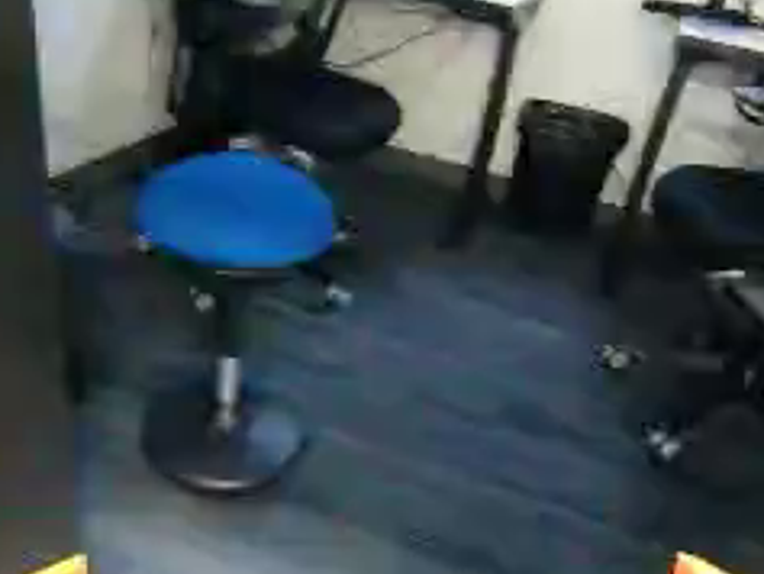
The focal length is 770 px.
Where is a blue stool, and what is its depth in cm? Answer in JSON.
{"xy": [236, 217], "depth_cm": 121.6}
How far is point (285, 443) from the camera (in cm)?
151.4
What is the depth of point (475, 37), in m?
2.740
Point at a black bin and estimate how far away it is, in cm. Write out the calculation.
Pixel: (572, 146)
Edge pixels: (552, 234), (577, 108)
Apparent size = √((577 - 552)² + (234 - 108)²) = 128 px
Physical size ≈ 42.5 cm
Distance = focal length · physical size / apparent size = 770 · 42.5 / 128 = 255.7 cm
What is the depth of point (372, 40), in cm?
286.6
